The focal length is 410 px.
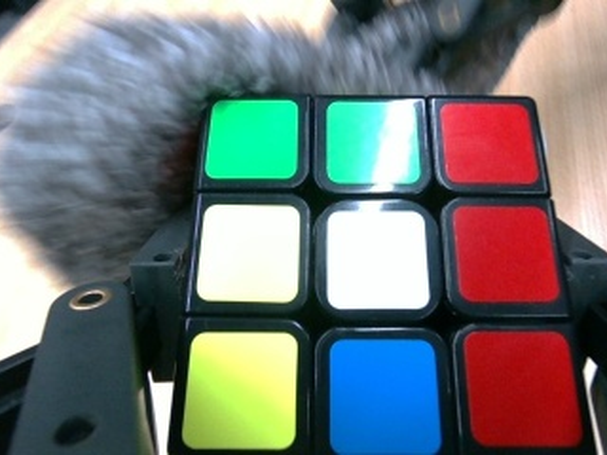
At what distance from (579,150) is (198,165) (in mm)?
226

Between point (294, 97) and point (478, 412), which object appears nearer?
point (478, 412)

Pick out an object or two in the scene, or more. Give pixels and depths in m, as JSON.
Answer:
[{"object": "puzzle cube", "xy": [380, 275], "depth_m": 0.073}, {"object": "grey fuzzy cloth", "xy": [86, 160], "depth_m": 0.093}]

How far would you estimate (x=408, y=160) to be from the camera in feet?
0.260

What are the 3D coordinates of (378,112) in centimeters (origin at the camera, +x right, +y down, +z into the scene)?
(1.5, -2.3, 8.3)

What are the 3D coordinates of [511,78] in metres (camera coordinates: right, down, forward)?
(0.138, -0.099, 0.265)

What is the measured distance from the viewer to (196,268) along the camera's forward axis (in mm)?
76

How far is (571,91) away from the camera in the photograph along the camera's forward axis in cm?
24.6

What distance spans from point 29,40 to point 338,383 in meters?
0.550

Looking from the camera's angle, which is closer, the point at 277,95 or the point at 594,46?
the point at 277,95

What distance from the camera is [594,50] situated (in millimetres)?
263

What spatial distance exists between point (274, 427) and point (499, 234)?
0.051 m

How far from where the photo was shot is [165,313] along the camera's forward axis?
7.7 cm

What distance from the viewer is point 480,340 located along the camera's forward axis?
67mm

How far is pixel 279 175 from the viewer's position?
0.080 metres

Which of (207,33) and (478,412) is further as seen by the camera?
(207,33)

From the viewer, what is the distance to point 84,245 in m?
0.101

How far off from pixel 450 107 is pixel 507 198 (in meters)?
0.022
